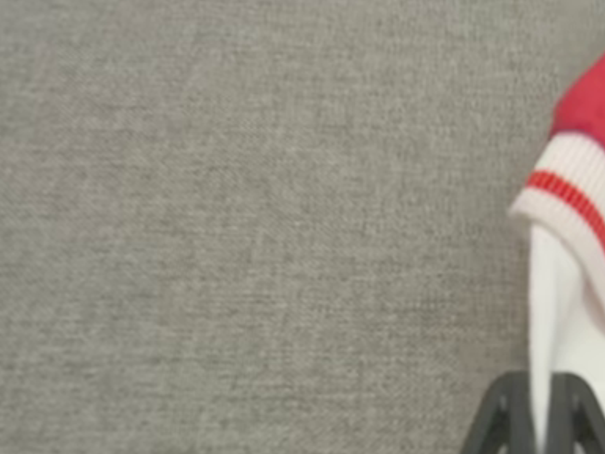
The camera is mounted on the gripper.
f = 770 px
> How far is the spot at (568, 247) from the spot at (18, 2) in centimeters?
It's about 14.9cm.
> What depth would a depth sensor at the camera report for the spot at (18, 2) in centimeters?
It's 21.4cm away.
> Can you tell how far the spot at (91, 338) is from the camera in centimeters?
Estimated at 14.0cm.
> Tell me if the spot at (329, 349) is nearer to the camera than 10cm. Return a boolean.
False
